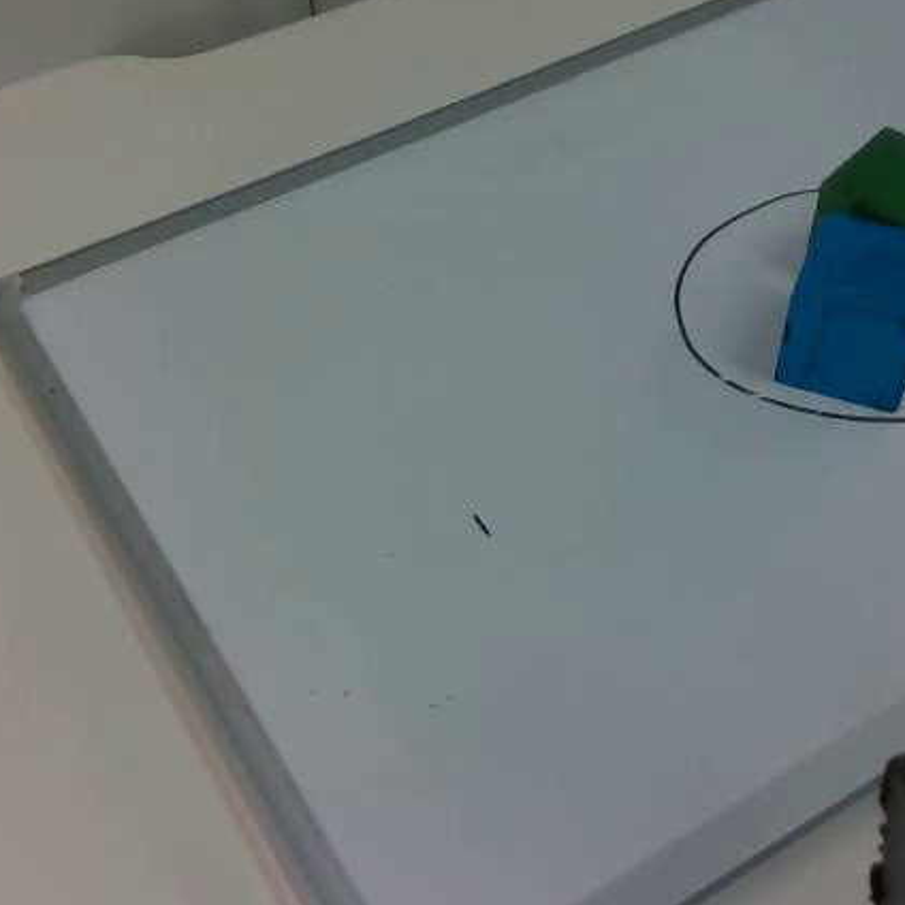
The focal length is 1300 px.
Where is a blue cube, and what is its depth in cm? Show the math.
Position in the image: (869, 282)
Endpoints: (837, 398), (885, 228)
Apparent span = √((885 - 837)² + (398 - 228)²) = 177 px
Actual span ≈ 6.7 cm
Depth = focal length · actual span / apparent span = 1300 · 6.7 / 177 = 49.2 cm
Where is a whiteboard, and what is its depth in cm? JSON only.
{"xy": [547, 620], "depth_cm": 45.6}
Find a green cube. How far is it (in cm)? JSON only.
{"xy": [903, 182], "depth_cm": 51.9}
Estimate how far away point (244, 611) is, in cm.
46.6
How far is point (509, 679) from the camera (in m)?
0.442
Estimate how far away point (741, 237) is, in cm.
58.4
